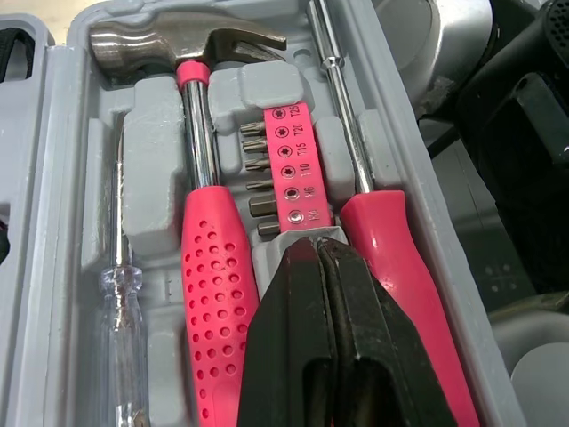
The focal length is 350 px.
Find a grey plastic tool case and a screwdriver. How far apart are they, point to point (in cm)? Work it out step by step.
Grey plastic tool case: pixel (58, 113), depth ≈ 11.5 cm
Screwdriver: pixel (374, 217), depth ≈ 10.1 cm
Difference across the image ≈ 10.7 cm
Depth difference = 11.5 - 10.1 = 1.4 cm
Distance = √(difference across the image² + depth difference²) = √(10.7² + 1.4²) = 10.8 cm
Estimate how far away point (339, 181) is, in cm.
11.1
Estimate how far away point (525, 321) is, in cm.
18.2
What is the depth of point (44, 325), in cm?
9.5
